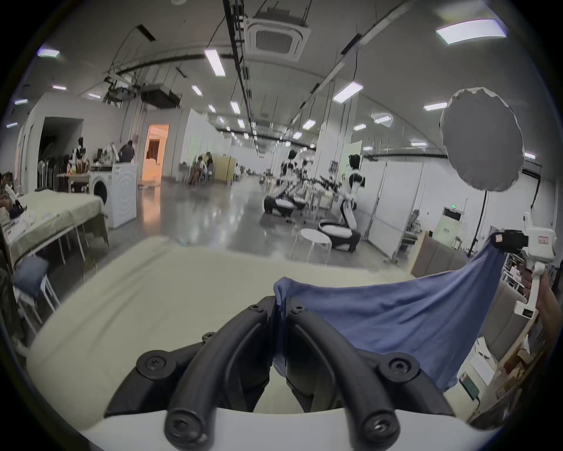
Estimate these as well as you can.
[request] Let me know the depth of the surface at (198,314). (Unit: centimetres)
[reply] roughly 47.4 cm
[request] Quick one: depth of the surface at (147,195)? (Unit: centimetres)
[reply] roughly 338.6 cm
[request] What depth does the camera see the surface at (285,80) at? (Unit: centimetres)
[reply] roughly 511.2 cm
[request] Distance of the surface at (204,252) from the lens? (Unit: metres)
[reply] roughly 0.866 m
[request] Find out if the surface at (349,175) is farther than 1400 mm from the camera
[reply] yes
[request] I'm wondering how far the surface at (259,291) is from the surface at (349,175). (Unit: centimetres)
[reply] roughly 233.3 cm
